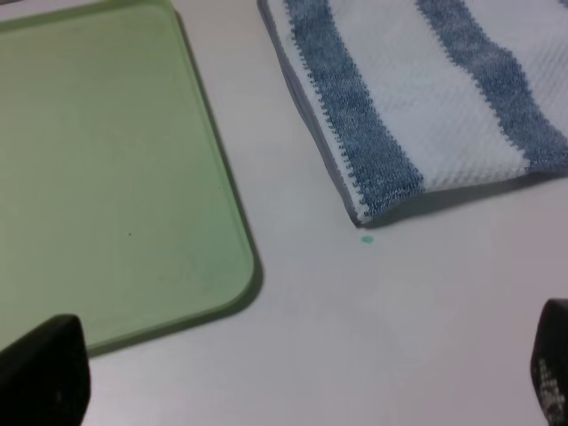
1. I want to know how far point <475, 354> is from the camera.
14.5 inches
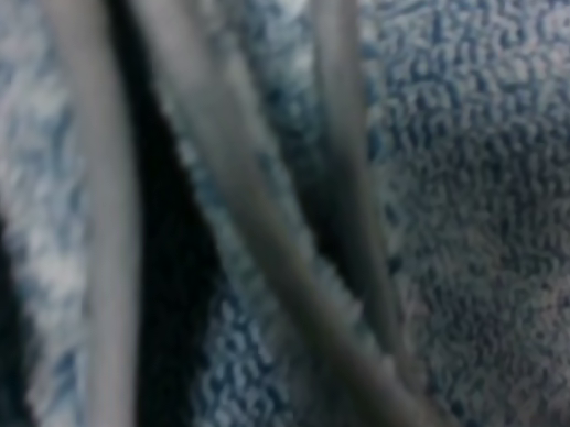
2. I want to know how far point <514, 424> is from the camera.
3.3 inches
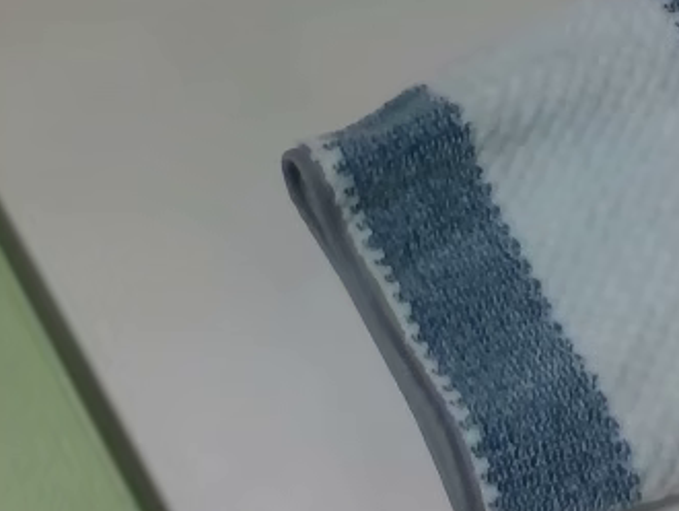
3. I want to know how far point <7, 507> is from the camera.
4.3 inches
